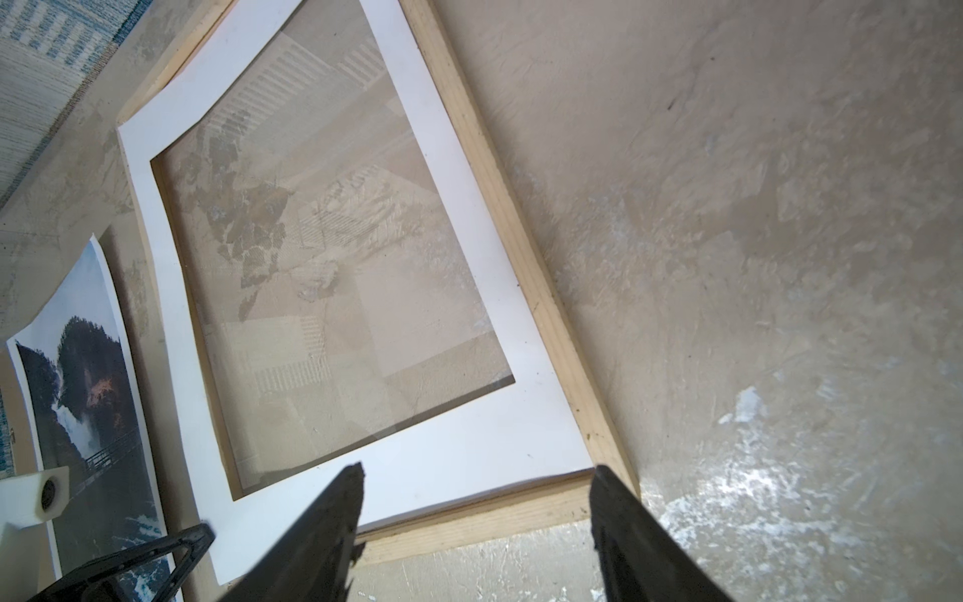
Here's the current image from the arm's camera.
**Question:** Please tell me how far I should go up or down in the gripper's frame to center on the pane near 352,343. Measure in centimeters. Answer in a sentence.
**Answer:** For the arm to point straight at the pane near 352,343, its up/down shift in the gripper's own frame is 5.3 cm down.

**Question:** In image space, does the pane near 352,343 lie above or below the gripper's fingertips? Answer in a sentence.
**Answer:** In the image, the pane near 352,343 is above the gripper's fingertips.

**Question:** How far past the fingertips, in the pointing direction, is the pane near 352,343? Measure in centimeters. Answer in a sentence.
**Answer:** The approach-axis offset between the TCP and the pane near 352,343 is 14.7 cm.

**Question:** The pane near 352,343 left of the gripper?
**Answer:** Yep

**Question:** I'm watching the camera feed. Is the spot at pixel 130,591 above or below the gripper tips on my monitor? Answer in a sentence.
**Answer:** In the image, the spot at pixel 130,591 is below the gripper tips.

